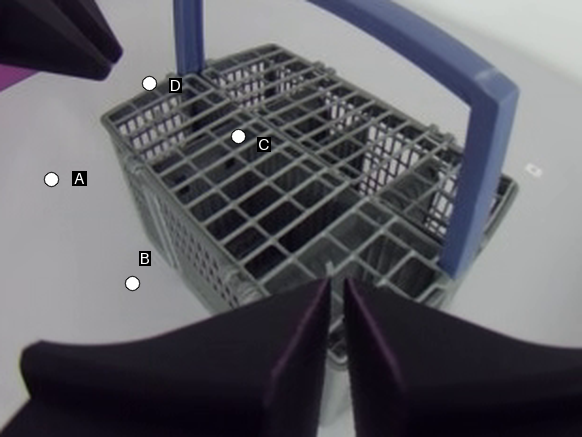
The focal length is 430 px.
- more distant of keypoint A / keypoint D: keypoint D
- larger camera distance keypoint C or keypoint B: keypoint B
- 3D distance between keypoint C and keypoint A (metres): 0.262
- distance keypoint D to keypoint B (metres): 0.292
